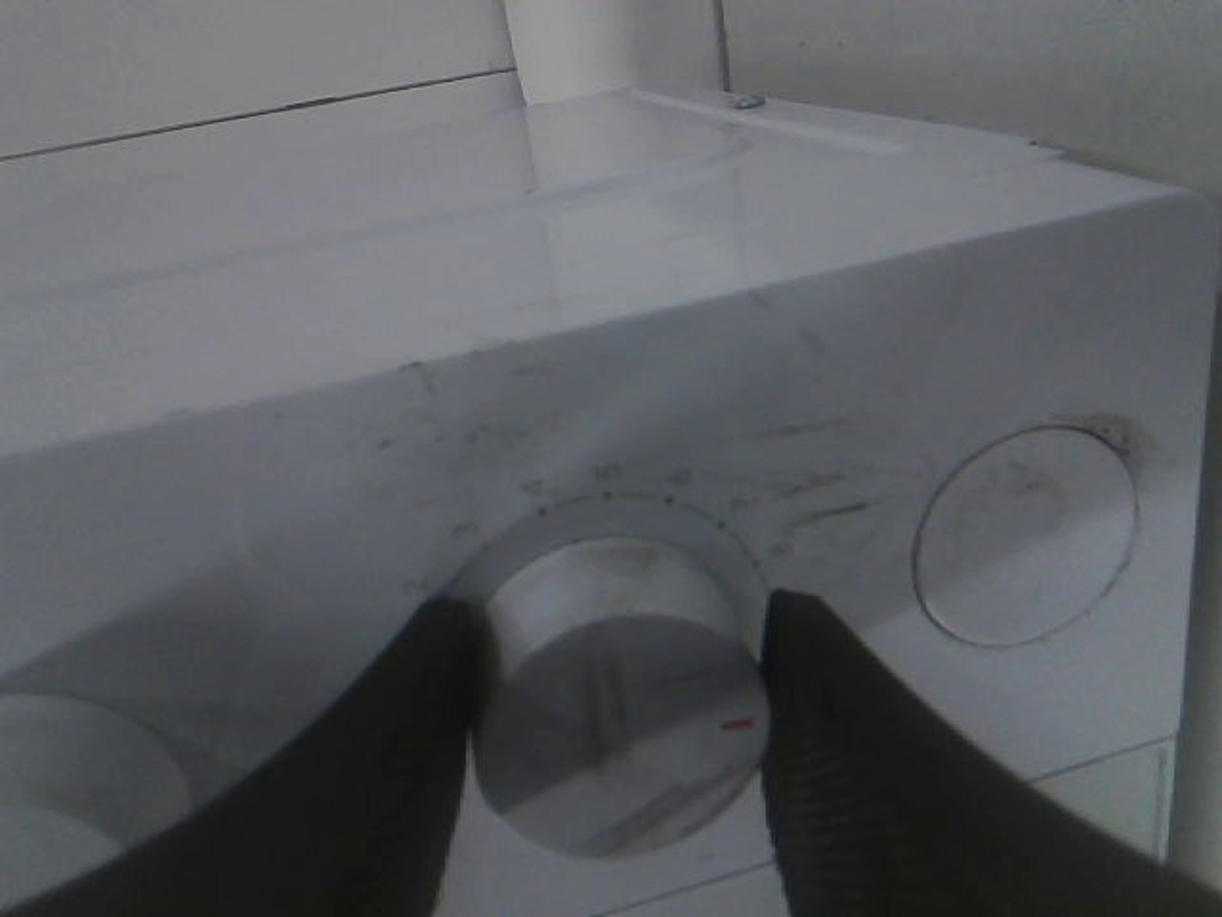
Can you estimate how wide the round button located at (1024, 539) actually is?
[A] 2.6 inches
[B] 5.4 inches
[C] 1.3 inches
C
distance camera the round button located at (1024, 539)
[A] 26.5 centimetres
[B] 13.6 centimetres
B
